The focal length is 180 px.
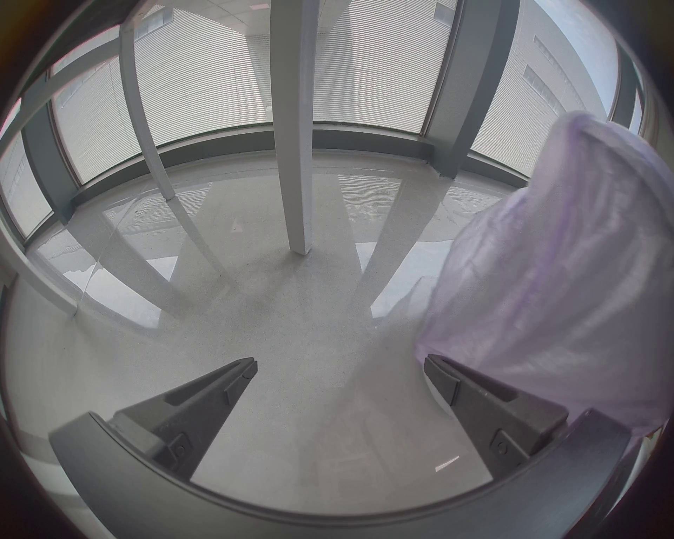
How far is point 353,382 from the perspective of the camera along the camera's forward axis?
17.2 cm

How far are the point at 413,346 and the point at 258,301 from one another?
0.643 feet

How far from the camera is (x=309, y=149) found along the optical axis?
0.138 m

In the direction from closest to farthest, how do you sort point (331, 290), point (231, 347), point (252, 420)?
point (252, 420) < point (231, 347) < point (331, 290)

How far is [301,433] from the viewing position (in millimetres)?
138

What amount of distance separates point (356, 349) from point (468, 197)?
0.520 metres

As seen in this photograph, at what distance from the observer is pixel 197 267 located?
225 mm

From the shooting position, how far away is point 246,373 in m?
0.081

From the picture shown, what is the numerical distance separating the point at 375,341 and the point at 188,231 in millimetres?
344

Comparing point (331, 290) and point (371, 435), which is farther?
point (331, 290)

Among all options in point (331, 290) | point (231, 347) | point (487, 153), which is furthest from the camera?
point (487, 153)

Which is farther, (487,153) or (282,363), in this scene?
(487,153)

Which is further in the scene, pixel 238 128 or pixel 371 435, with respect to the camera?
pixel 238 128

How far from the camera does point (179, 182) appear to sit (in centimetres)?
34.4

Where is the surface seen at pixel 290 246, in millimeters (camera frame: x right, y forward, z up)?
(-63, 241, 34)

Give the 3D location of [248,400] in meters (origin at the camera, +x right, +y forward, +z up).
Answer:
(-0.090, 0.150, -0.132)

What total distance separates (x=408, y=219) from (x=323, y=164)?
252 mm

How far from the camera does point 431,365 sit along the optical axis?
7.8 centimetres

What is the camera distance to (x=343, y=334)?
20.0cm

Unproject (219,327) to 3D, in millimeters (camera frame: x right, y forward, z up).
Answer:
(-138, 186, -67)

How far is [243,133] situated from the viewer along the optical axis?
0.374 meters

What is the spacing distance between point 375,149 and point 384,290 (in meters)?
0.447

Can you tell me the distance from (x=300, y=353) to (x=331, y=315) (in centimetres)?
5.5
